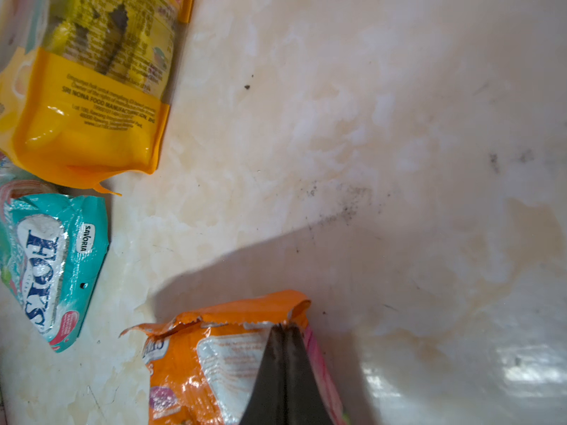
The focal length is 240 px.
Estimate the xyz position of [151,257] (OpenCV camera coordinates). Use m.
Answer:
(-0.094, 0.030, 0.172)

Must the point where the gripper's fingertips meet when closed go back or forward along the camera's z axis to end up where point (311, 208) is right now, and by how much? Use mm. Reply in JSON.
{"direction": "forward", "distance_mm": 19}

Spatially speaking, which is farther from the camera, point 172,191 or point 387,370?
point 172,191

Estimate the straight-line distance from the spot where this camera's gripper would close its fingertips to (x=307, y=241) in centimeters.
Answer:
4.1

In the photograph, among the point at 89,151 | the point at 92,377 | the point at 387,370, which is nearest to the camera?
the point at 387,370

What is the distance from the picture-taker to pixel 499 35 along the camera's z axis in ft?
0.265

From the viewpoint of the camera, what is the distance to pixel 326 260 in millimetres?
113

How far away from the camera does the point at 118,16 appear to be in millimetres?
115

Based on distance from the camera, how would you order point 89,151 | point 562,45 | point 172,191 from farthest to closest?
1. point 172,191
2. point 89,151
3. point 562,45

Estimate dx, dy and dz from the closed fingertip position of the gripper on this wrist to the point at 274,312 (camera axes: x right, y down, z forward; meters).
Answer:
(-0.003, -0.009, 0.001)

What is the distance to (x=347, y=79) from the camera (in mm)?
105

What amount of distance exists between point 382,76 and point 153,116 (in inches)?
5.23

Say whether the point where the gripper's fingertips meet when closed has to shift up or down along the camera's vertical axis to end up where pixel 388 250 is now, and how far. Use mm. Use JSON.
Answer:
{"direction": "up", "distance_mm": 31}

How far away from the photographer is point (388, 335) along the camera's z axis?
0.332 ft

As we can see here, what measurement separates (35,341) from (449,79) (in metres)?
0.422

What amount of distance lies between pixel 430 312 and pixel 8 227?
0.928 ft

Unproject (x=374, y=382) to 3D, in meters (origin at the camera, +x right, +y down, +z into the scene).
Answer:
(0.039, 0.068, 0.105)

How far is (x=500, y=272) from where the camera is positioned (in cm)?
8.4

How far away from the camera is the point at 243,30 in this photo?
0.131m

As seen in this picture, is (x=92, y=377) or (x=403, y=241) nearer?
(x=403, y=241)

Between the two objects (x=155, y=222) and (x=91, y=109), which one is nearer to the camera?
(x=91, y=109)

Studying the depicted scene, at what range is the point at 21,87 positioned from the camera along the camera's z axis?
0.126m

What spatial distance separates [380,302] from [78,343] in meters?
0.269

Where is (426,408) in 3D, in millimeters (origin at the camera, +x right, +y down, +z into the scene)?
(56, 71, 96)

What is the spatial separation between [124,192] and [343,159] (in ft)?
0.558

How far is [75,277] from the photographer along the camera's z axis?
0.190 m

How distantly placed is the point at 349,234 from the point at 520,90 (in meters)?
0.075
